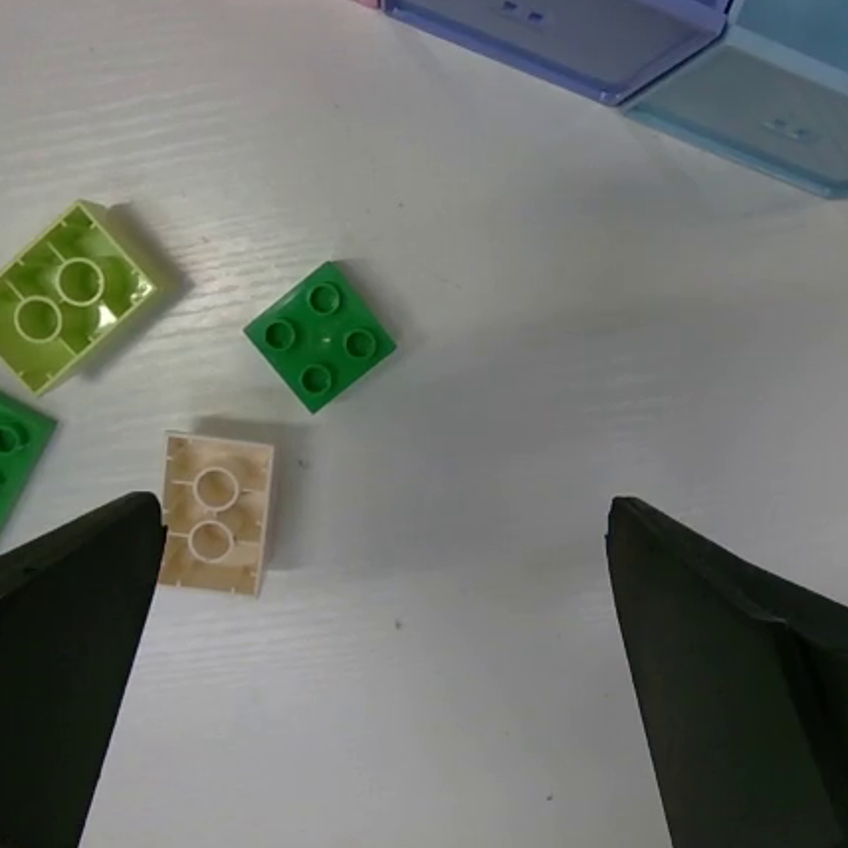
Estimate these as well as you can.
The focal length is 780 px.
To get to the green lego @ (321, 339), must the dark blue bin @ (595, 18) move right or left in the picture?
Left.

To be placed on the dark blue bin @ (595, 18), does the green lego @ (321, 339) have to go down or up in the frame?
Up.

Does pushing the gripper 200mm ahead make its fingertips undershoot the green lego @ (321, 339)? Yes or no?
No.

